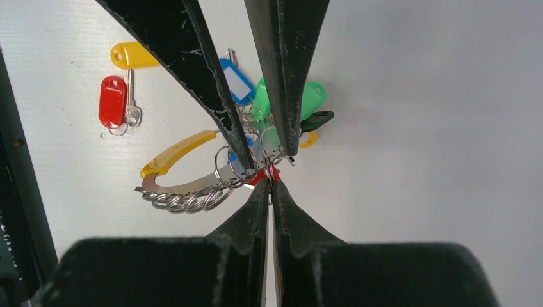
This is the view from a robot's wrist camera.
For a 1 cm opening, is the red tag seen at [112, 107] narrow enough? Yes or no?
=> No
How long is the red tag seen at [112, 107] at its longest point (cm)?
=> 5 cm
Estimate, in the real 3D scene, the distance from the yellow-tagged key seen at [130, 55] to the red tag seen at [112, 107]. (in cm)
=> 5 cm
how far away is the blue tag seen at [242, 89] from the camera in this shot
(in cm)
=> 26 cm
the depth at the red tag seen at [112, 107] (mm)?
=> 253 mm
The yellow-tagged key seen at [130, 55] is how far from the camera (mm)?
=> 241 mm
